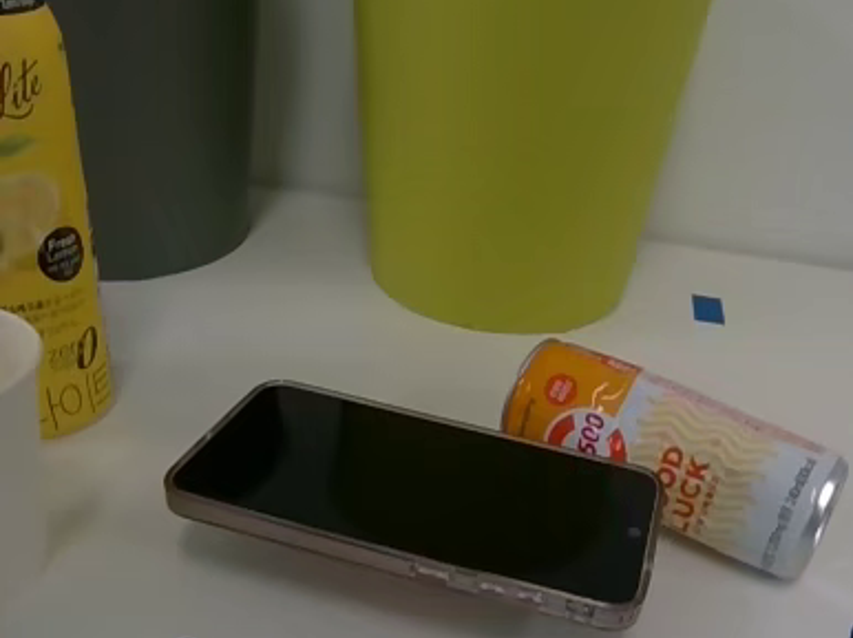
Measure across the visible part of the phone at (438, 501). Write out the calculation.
Real span ≈ 16.2 cm
Edges: (200, 441), (652, 555)
Span in pixels = √((652 - 200)² + (555 - 441)²) = 466 px
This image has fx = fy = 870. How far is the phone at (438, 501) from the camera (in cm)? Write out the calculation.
Depth = focal length · real span / span in pixels = 870 · 16.2 / 466 = 30.2 cm
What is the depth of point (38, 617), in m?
0.280
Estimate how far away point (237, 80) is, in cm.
47.7
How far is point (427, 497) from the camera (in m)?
0.295
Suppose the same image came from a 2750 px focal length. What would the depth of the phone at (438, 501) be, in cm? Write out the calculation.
Depth = focal length · real span / span in pixels = 2750 · 16.2 / 466 = 95.6 cm
